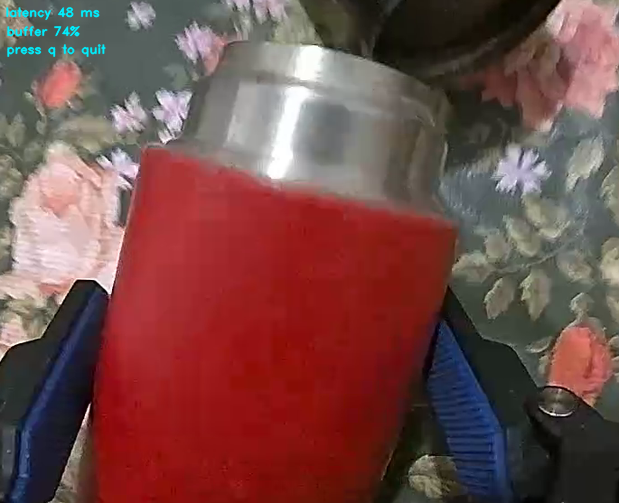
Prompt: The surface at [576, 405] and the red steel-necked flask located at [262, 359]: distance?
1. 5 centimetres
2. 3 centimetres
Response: 1.

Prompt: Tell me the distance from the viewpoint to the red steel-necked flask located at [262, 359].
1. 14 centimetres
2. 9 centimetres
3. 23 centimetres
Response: 2.

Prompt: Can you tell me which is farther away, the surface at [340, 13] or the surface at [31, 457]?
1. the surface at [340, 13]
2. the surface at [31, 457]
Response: 1.

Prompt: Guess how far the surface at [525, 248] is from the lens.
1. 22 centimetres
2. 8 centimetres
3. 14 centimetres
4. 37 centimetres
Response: 3.

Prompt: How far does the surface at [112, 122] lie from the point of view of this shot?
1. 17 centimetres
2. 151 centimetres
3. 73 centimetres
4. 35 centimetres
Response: 1.

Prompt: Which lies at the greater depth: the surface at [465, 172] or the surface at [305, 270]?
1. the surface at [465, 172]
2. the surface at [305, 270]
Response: 1.

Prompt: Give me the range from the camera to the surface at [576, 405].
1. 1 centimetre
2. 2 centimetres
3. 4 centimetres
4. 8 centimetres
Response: 4.

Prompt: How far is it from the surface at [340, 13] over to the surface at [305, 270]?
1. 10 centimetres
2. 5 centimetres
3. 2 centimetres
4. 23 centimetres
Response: 1.

